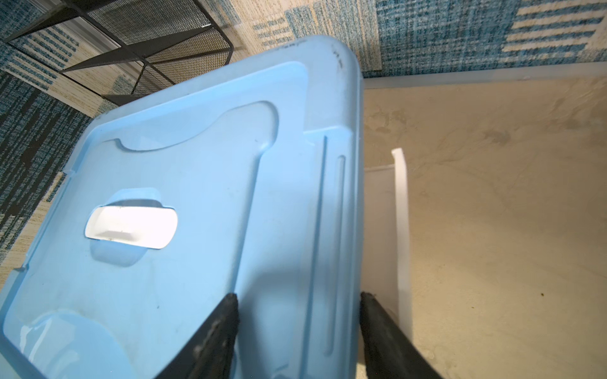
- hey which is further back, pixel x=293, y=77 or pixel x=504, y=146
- Pixel x=504, y=146.
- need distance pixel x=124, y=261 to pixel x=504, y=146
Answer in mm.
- 351 mm.
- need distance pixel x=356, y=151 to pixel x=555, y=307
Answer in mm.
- 216 mm.
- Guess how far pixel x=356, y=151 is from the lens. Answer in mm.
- 101 mm.
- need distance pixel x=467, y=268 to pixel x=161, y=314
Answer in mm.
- 247 mm.
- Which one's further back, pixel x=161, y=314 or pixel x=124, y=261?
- Pixel x=124, y=261.
